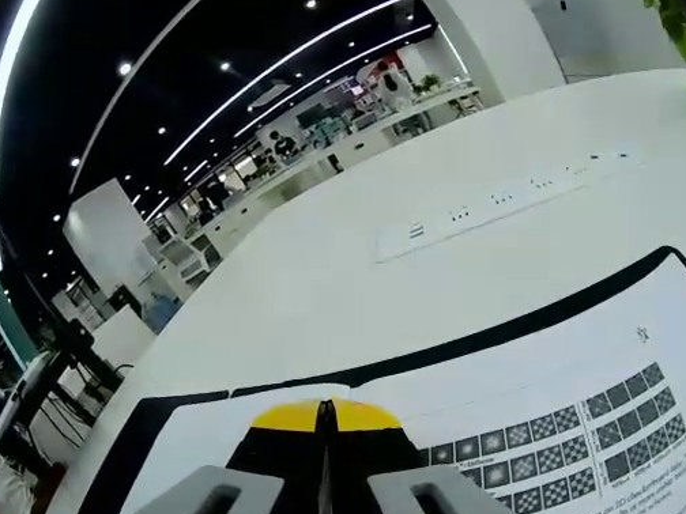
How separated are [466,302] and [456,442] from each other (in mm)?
89

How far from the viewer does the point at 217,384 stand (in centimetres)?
21.5

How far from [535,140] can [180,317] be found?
65.0 cm

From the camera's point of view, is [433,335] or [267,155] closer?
[433,335]

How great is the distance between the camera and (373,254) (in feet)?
0.898

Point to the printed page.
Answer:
(570,448)

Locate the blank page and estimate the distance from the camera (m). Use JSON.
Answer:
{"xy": [203, 427], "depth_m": 0.166}

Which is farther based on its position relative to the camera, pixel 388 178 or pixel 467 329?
pixel 388 178

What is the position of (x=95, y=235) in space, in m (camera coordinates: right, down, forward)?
(-3.525, -0.384, 3.007)

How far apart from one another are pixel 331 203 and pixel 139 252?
12.606 ft

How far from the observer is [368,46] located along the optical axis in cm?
491.2

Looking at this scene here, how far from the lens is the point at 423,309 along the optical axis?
173mm

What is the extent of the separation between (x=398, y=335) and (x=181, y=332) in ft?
1.209

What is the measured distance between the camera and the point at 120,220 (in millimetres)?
3460

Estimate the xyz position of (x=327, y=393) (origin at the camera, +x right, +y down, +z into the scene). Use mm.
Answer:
(-8, 74, 144)

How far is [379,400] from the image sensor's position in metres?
0.119

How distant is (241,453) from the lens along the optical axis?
0.063 meters

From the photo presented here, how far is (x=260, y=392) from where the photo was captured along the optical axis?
0.587 feet

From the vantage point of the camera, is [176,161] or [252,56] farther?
[176,161]
